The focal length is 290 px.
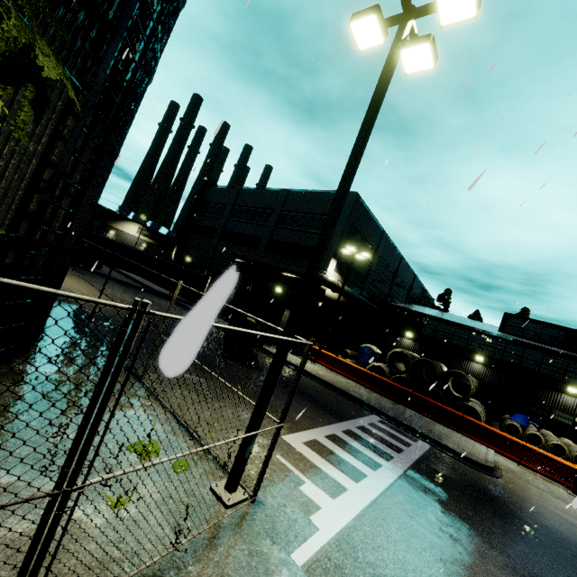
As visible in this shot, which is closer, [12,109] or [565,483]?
[12,109]

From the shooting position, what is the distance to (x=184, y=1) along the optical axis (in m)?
9.59

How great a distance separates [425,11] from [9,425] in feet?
35.1

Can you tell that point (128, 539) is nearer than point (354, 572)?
Yes

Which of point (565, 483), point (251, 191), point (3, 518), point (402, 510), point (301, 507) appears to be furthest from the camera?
point (251, 191)

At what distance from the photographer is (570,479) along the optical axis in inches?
572

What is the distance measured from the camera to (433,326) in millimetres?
27906

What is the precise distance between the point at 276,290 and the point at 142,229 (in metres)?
43.0

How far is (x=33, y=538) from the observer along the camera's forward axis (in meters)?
2.28

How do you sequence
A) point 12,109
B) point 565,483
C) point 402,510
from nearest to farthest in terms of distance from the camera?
1. point 12,109
2. point 402,510
3. point 565,483

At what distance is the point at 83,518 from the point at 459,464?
45.7ft

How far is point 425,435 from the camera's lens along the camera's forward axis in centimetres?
1408

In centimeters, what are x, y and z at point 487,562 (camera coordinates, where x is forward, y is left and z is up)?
(636, -438, -604)

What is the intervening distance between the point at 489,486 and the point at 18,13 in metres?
17.8

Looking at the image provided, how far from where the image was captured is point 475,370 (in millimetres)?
25000

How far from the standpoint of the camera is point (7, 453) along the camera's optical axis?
434 centimetres

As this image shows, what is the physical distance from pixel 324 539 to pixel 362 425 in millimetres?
8003

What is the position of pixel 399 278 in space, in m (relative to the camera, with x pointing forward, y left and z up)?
(39.50, -15.24, 1.42)

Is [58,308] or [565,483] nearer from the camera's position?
[58,308]

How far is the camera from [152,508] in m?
4.34

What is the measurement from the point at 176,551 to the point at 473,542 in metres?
7.19

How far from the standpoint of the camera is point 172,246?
38.2 m

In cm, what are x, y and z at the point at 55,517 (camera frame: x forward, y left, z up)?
(237, 192, -188)
